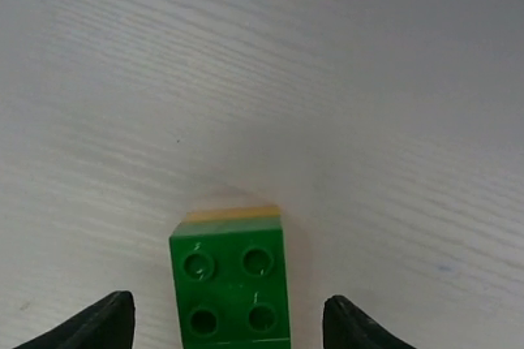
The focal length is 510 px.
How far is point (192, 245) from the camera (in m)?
0.14
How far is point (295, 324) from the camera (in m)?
0.18
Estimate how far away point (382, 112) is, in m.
0.17
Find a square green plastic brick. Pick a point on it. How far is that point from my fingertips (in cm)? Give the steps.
Where the fingertips would meet: at (225, 304), depth ≈ 14.9 cm
Square green plastic brick: at (230, 267), depth ≈ 13.8 cm
Ahead = object depth - fingertip depth = 13.8 - 14.9 = -1.1 cm
Right of the fingertips ≈ 0.2 cm
Down from the fingertips ≈ -1.1 cm
Total distance = √(ahead² + right² + down²) = √((-1.1)² + 0.2² + (-1.1)²) = 1.6 cm
